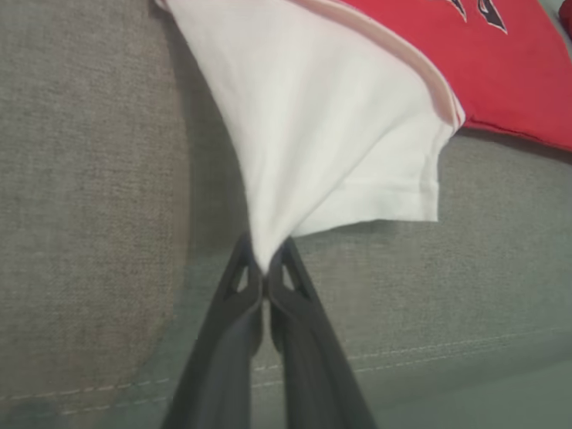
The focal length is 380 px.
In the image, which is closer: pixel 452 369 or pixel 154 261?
pixel 154 261

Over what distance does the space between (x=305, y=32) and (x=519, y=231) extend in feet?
0.663

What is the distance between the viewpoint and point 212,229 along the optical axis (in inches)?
5.33

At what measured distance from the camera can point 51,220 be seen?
0.107 metres

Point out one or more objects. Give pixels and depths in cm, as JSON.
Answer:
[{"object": "sleeve", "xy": [319, 98], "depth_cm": 13.5}]

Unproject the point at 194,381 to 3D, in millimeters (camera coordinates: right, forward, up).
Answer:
(-15, 62, -28)

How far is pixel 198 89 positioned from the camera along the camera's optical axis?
0.142 m

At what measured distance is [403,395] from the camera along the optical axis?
0.173 m

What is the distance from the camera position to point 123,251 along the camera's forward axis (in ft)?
0.385

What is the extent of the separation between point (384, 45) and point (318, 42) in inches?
1.44

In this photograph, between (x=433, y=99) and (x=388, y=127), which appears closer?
(x=388, y=127)

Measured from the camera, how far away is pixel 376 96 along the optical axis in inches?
6.00

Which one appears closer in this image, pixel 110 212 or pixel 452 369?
pixel 110 212

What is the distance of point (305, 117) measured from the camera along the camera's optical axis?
12.9 centimetres

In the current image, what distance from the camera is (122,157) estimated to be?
0.399 ft

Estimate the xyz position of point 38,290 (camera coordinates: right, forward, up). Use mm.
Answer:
(-69, 103, -21)

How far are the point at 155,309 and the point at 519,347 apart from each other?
220 millimetres

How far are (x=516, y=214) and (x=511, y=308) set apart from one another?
65 mm
